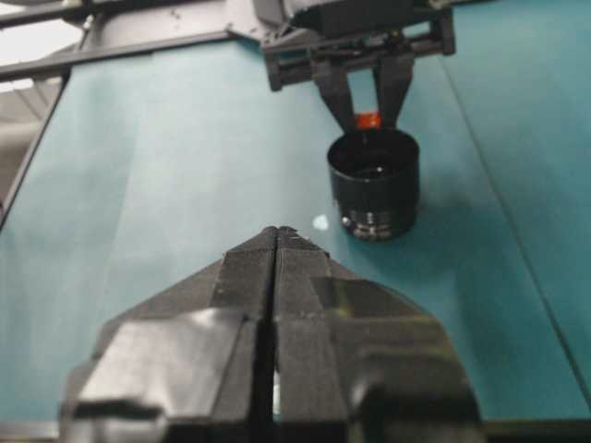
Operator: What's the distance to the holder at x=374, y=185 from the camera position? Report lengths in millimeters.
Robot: Estimated at 421 millimeters.
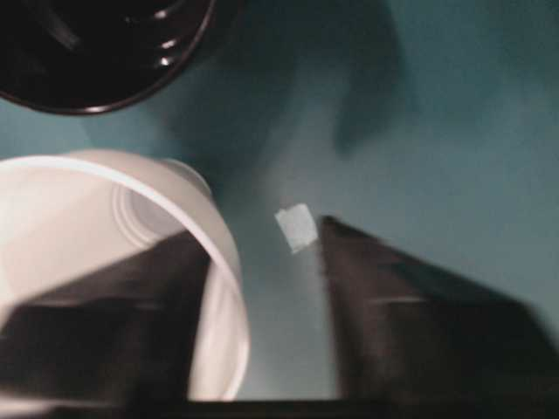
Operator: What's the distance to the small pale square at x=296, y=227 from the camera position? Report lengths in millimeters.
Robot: Estimated at 201 millimeters.
